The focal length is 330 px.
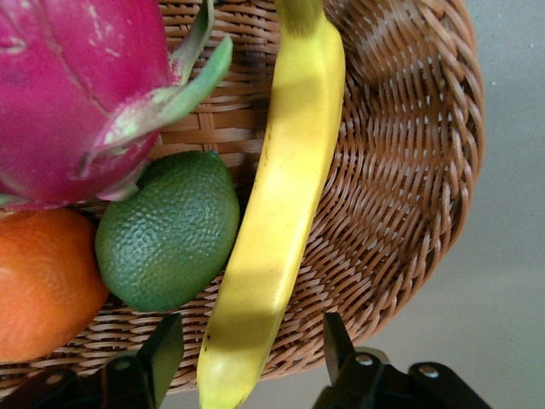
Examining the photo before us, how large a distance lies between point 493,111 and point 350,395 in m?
0.208

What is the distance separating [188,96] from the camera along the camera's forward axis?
0.088 metres

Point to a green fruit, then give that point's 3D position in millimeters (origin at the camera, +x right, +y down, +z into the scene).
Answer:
(170, 230), at (-47, 11, 148)

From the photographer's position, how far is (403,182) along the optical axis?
0.571ft

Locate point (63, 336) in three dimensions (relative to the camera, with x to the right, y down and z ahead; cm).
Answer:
(-10.1, 6.2, 15.5)

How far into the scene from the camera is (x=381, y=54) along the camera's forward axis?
0.514 feet

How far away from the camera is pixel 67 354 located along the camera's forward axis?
0.605 feet

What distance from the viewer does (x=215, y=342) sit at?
0.155 m

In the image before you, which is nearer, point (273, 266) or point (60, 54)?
point (60, 54)

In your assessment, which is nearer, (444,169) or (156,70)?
(156,70)

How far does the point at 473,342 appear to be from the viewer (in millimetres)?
275

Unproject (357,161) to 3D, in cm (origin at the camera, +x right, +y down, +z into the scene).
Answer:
(5.0, -2.7, 19.9)

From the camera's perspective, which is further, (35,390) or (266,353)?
(266,353)

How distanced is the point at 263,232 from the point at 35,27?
0.111 metres

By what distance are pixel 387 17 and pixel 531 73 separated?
0.134 m

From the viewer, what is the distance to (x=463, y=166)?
0.481 ft

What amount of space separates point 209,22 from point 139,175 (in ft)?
0.237

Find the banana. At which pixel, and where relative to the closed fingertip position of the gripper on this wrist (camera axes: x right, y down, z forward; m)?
(277, 204), offset (0.012, -0.060, -0.005)

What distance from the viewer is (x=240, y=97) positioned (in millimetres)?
184
